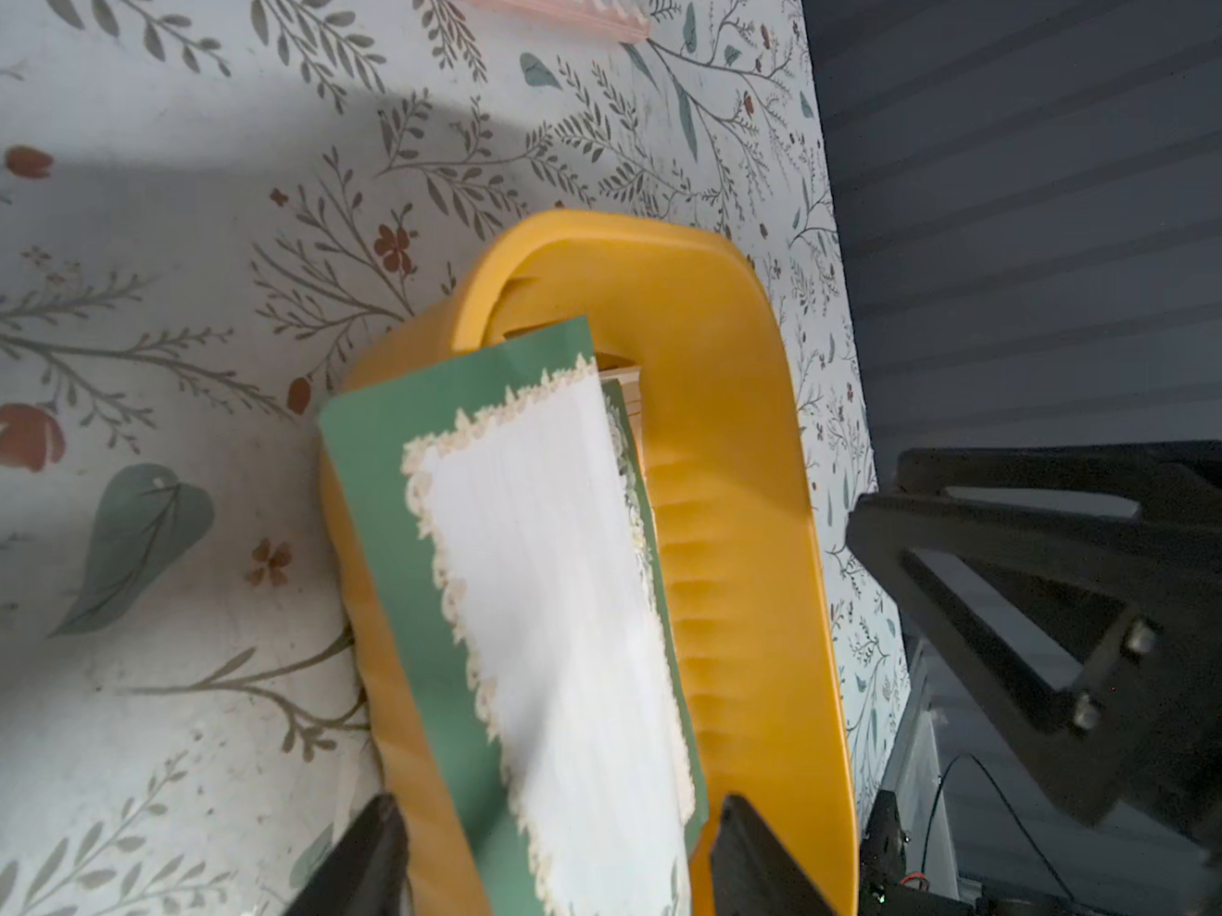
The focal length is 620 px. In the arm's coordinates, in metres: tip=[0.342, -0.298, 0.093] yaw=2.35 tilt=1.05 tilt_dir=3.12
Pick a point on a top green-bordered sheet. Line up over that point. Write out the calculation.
Top green-bordered sheet: pixel (534, 592)
Going straight down, the gripper lands at: (513, 813)
Gap right in the image ≈ 0.007 m
Gap up in the image ≈ 0.033 m
Image right, in the arm's axes = (cos(yaw), sin(yaw)) = (cos(2.35), sin(2.35)) = (-0.703, 0.711)
Image up, in the arm's axes = (-sin(yaw), cos(yaw)) = (-0.711, -0.703)
Move = gap right × image right + gap up × image up = 0.007 × (-0.703, 0.711) + 0.033 × (-0.711, -0.703) = (-0.028, -0.018) m
New position = tip + move = (0.342, -0.298) + (-0.028, -0.018) = (0.314, -0.316) m
Distance to move = √((-0.028)² + (-0.018)²) = 0.033 m
Lined up already (within 0.02 m)? 0.033 ≥ 0.02, so no
